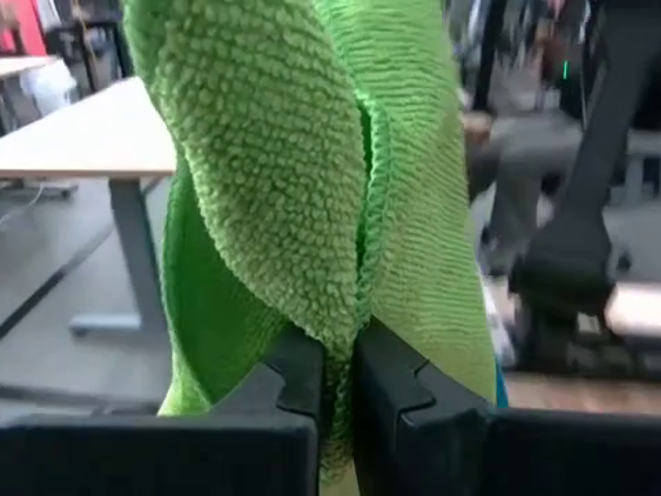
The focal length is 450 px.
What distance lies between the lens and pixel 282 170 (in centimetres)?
8.1

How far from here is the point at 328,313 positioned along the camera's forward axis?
0.286 ft

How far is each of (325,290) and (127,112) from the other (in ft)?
5.920

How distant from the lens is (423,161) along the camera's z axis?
0.388ft

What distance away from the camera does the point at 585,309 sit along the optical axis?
0.443 meters

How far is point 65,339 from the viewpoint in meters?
1.777

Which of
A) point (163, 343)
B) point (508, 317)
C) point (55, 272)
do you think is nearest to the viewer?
point (508, 317)

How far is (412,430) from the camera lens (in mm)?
57

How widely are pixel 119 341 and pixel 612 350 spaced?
1.766m

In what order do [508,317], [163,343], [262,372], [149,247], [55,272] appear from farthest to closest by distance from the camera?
[55,272]
[163,343]
[149,247]
[508,317]
[262,372]

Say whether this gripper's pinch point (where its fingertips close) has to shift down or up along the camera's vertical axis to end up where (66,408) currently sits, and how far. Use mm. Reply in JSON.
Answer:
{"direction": "down", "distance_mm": 545}

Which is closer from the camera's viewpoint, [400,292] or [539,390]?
[400,292]

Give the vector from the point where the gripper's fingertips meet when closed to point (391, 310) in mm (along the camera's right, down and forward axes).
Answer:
(15, -5, 2)

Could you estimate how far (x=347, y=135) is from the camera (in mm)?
86

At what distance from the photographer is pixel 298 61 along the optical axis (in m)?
0.077

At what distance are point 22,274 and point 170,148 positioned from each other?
156.4cm

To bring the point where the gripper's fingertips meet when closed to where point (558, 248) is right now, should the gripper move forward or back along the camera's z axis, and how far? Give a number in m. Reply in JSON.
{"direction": "forward", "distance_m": 0.324}

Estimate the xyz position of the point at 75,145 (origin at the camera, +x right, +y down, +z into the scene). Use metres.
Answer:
(-0.772, -0.311, 1.278)

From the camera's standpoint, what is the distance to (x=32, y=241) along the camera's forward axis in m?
2.501

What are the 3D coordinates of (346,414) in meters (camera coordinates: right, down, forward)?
(0.003, 0.031, 0.083)

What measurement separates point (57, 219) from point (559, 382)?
10.021ft

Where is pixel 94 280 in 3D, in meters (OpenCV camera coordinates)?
(-1.209, 0.165, 2.173)

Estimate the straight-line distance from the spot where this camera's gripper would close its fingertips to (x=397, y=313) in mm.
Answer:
17

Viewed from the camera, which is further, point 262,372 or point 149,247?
point 149,247

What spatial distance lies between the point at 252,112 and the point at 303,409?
5.0 cm

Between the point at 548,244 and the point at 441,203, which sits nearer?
the point at 441,203

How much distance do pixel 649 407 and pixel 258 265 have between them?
20.75 inches
